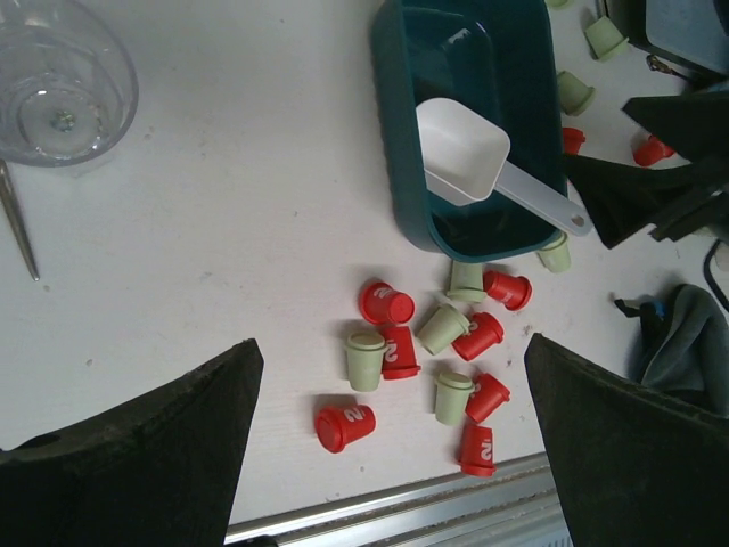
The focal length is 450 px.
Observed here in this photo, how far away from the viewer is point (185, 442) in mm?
93

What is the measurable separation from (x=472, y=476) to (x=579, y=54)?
19.35 inches

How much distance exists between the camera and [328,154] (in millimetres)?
372

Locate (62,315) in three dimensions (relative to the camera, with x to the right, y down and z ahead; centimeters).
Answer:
(-19.9, 2.6, 29.0)

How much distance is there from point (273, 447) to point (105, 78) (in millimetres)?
296

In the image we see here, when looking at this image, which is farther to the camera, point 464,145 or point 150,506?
point 464,145

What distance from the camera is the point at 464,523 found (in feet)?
1.474

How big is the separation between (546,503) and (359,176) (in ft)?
1.380

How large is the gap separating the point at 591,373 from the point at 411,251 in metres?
0.314

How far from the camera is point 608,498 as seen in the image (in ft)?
0.305

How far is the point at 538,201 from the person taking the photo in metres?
0.387

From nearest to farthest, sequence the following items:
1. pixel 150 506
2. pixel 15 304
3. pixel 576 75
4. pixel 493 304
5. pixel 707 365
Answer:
1. pixel 150 506
2. pixel 15 304
3. pixel 493 304
4. pixel 576 75
5. pixel 707 365

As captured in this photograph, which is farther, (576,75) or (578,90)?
(576,75)

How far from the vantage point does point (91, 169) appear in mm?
295

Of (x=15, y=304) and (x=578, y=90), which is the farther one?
(x=578, y=90)

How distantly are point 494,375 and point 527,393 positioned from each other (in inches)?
2.17

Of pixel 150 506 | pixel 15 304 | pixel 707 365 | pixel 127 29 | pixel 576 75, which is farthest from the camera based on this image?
pixel 707 365

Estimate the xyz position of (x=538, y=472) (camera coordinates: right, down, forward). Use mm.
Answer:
(195, 222, 498)

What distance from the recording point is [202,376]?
0.352ft

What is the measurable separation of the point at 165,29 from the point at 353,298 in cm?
24.6

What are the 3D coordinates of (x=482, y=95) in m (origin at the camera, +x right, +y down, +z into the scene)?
(0.116, -0.178, 0.439)

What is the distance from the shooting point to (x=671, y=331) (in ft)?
1.811

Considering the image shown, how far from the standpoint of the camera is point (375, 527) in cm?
40.3
